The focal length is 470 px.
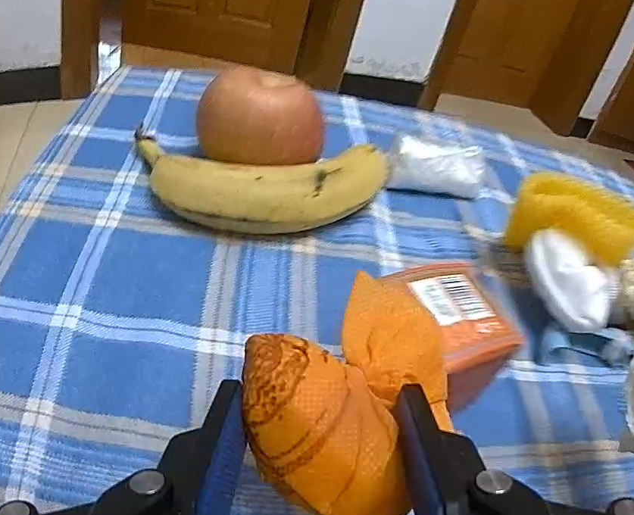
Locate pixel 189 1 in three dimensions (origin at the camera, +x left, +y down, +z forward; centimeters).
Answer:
(50.5, -101.4, 159.7)

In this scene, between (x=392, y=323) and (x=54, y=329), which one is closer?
(x=392, y=323)

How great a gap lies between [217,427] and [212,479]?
0.015 metres

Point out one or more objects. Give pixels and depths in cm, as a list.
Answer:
- banana (265, 199): 22.0 cm
- crumpled orange wrapper (326, 434): 9.9 cm
- blue plaid tablecloth (45, 320): 17.5 cm
- orange carton (466, 316): 16.0 cm
- apple (259, 120): 23.2 cm

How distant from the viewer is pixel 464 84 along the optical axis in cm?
203.0

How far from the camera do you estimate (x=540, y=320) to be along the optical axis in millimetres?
241

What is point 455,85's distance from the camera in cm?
201.6

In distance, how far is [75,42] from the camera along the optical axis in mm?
1220

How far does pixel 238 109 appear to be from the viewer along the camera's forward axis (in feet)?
0.756

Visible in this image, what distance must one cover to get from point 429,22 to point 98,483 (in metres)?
1.747

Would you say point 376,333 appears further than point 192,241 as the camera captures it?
No

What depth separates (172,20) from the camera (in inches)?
64.83

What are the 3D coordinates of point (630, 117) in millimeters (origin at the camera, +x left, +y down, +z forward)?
(-1787, -822, 2143)

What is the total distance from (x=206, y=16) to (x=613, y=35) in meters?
1.839

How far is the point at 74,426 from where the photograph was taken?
0.147 m

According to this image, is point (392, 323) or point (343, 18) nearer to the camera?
point (392, 323)

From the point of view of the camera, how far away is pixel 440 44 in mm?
1605

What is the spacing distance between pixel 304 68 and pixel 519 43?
1097 millimetres
